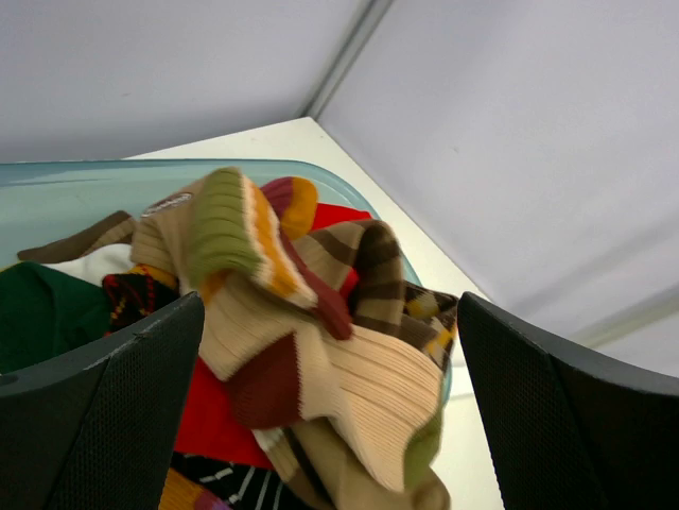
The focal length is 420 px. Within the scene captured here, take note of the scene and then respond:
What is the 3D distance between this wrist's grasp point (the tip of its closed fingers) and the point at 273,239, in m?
0.046

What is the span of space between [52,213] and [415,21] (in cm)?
49.1

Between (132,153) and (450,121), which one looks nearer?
(132,153)

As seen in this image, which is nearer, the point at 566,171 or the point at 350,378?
the point at 350,378

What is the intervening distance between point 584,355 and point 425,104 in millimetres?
544

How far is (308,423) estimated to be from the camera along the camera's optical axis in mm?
193

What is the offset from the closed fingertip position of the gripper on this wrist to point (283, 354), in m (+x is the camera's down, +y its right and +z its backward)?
(0.024, -0.022, -0.034)

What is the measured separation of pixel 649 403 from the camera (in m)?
0.061

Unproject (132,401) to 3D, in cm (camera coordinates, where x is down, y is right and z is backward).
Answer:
(3.4, -4.9, -9.6)

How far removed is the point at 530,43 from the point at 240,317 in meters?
0.497

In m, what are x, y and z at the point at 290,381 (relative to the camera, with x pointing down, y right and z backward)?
(0.053, -0.022, -0.178)

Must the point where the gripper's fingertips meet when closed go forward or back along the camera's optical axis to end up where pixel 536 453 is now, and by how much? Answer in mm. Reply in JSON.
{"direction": "back", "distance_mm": 54}

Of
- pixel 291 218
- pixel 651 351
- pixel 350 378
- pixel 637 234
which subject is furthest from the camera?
pixel 651 351

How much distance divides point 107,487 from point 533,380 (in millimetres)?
97

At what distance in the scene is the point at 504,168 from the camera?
56.0 centimetres

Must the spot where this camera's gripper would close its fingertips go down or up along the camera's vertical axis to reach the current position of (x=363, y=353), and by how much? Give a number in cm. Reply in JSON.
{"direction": "down", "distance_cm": 3.2}

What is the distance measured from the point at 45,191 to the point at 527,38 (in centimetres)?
51.7

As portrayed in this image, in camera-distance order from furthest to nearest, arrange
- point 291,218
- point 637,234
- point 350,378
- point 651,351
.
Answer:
1. point 651,351
2. point 637,234
3. point 291,218
4. point 350,378

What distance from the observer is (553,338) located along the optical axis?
0.335 feet

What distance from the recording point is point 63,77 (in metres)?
0.316

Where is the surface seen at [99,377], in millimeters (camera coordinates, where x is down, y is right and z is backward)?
(24, -49, -83)

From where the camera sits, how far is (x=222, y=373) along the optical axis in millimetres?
183

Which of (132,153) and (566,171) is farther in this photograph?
(566,171)

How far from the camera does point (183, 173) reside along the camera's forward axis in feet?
0.990

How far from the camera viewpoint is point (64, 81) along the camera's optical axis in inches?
12.61

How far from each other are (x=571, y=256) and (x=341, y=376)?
47.6 centimetres

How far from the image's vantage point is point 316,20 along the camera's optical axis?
1.646 feet
